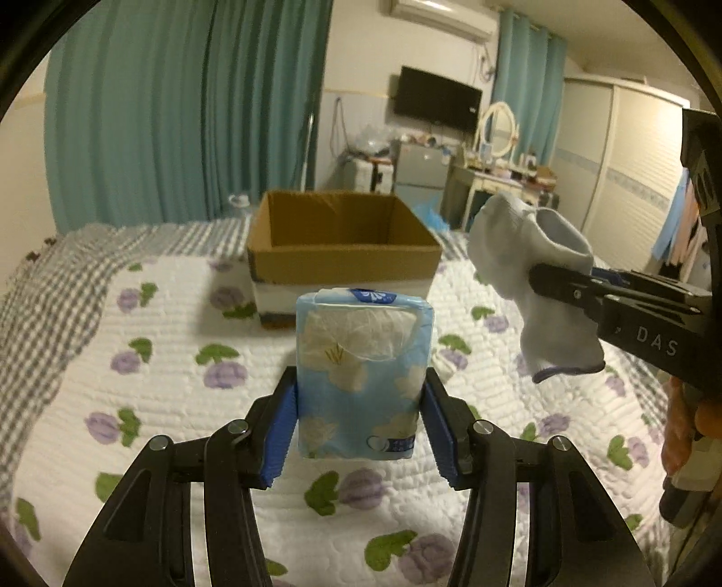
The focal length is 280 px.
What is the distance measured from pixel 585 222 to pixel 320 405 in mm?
2737

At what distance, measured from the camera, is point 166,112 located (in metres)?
1.006

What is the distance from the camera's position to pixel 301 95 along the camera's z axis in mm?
1647

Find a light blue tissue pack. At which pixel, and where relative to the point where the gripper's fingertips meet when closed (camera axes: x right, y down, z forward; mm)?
(363, 375), offset (2, -9, -31)

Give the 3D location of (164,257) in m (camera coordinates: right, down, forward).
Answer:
(-0.314, -0.075, 0.368)

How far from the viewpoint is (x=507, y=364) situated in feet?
1.102

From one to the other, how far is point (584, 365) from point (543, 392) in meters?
0.203

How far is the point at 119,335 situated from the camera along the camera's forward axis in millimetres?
271

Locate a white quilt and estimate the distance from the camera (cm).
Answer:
[149,361], 25.9 cm

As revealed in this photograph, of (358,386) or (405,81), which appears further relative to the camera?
(405,81)

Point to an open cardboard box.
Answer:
[343,244]

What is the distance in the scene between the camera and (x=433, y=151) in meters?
1.680

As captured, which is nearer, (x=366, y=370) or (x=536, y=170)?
(x=366, y=370)

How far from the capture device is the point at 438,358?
1.087 ft

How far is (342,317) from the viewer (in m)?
0.097

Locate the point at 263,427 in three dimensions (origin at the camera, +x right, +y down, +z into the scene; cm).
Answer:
(-2.8, 3.7, 7.4)

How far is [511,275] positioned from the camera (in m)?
0.158

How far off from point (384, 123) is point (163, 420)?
2.231 m

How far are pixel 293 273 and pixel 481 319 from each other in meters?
0.288

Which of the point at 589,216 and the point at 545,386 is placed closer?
the point at 545,386
